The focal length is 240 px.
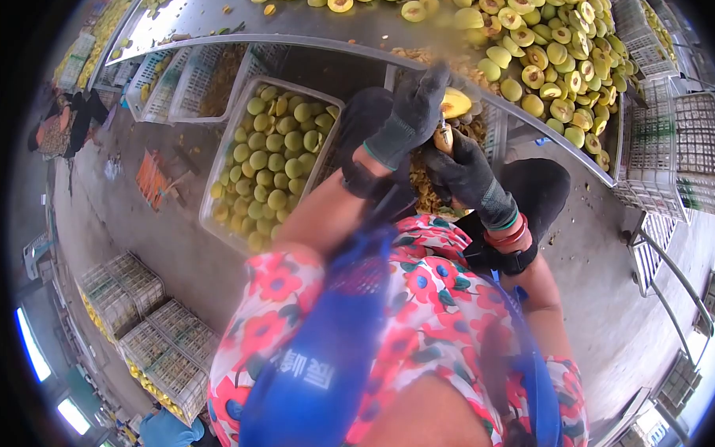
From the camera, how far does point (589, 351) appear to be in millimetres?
749

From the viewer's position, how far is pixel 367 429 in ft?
0.393

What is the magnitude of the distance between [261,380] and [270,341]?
1.44 inches

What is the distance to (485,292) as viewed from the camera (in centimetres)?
25.6

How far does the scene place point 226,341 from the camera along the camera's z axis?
0.169 metres

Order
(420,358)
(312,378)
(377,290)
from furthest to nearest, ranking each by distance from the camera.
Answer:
1. (377,290)
2. (420,358)
3. (312,378)

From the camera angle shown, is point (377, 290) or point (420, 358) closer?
point (420, 358)

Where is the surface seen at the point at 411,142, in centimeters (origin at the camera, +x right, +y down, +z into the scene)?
(5.7, -8.9, 25.0)

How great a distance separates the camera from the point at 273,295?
0.716ft

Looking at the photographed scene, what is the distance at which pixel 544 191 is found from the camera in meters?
0.383

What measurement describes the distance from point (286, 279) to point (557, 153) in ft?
3.551

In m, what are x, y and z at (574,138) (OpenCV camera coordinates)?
(0.492, -0.207, 0.365)

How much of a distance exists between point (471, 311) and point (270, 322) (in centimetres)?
20.8

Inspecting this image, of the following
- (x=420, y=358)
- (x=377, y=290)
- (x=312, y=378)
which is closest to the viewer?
(x=312, y=378)

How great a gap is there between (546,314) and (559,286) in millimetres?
911

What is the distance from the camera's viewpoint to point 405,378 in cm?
16.0

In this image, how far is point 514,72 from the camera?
0.392 meters

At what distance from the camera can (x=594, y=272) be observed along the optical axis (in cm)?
74.3

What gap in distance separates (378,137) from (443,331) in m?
0.221

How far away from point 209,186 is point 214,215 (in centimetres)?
10.7

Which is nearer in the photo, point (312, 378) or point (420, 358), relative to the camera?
point (312, 378)

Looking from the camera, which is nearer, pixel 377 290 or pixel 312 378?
pixel 312 378

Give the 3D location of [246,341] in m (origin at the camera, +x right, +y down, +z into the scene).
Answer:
(-0.093, 0.094, 0.166)
